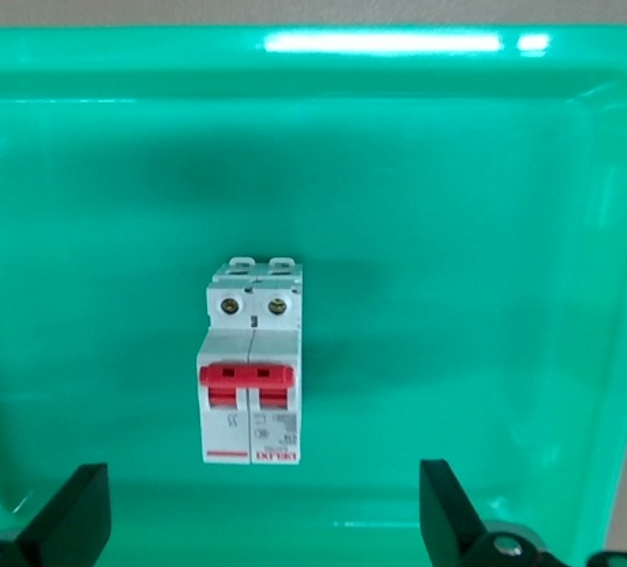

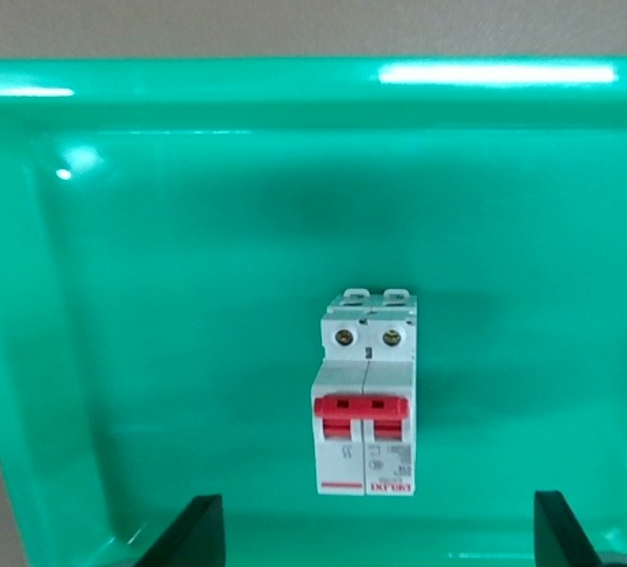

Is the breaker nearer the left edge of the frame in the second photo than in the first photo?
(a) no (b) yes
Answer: a
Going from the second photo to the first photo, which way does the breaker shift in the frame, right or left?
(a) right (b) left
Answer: b
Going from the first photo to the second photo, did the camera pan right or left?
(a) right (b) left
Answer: b
